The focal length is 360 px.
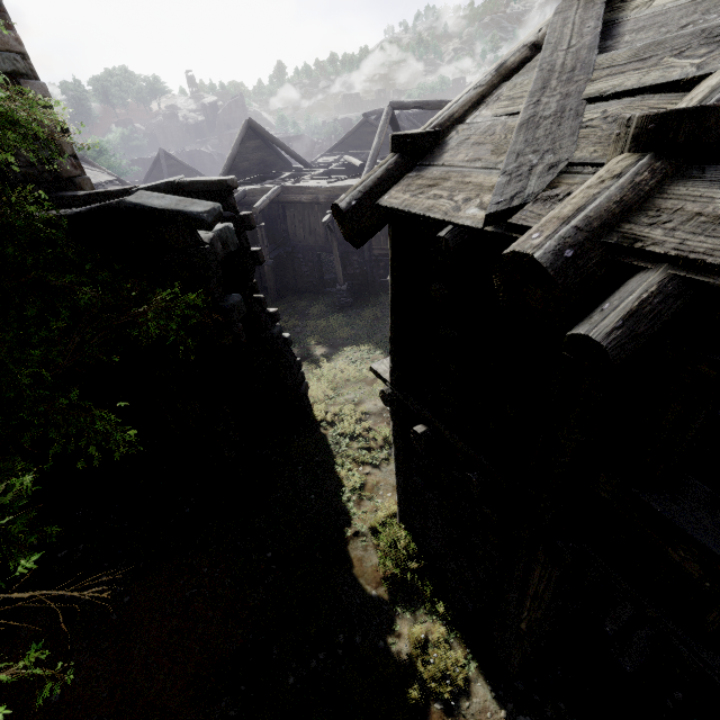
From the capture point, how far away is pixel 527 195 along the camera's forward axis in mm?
2299

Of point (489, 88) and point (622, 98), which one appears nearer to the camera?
point (622, 98)

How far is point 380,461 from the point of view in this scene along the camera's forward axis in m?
9.76

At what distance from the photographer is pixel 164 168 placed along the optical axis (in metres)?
36.1

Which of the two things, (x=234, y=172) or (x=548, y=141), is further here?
(x=234, y=172)

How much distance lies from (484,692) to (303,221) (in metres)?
19.4

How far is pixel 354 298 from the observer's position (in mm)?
19906

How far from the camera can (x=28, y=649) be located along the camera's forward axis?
20.9ft

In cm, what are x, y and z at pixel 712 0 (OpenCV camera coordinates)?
(253, -257, 258)

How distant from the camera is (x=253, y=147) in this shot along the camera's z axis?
2339 cm

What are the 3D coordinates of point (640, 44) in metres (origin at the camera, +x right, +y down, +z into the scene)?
(2.05, -2.30, 2.62)

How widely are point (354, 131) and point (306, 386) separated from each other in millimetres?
28774

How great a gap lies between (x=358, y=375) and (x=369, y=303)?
21.7ft

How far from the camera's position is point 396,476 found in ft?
22.3

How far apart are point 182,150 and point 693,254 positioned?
73.8 m

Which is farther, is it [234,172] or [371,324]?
[234,172]

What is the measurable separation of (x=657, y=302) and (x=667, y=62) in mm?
1947

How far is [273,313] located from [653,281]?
9093 millimetres

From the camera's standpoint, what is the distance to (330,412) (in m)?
12.0

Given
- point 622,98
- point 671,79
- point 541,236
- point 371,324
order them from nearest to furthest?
point 541,236 → point 671,79 → point 622,98 → point 371,324

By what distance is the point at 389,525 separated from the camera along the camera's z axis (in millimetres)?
7883

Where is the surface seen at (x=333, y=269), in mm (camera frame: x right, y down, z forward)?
(-1736, -5947, 23641)

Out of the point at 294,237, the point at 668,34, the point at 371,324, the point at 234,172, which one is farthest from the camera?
the point at 234,172
